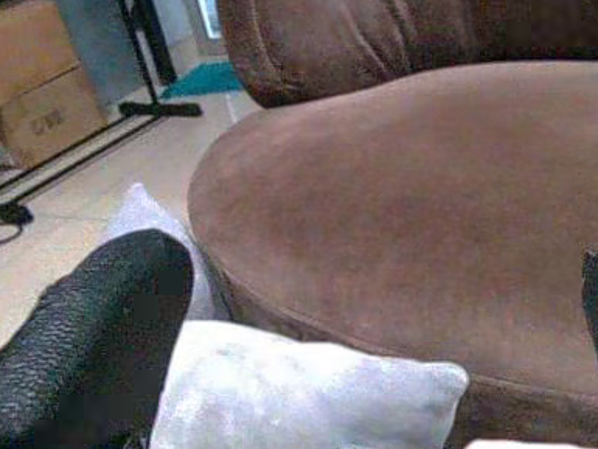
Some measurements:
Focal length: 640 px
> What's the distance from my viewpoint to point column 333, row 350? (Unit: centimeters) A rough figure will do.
37 cm
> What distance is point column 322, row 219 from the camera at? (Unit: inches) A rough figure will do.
20 in
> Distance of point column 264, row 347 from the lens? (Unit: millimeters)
391 mm
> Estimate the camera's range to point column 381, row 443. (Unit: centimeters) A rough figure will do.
33 cm
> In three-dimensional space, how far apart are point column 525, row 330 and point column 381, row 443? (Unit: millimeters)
118 mm
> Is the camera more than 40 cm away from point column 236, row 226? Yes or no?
Yes
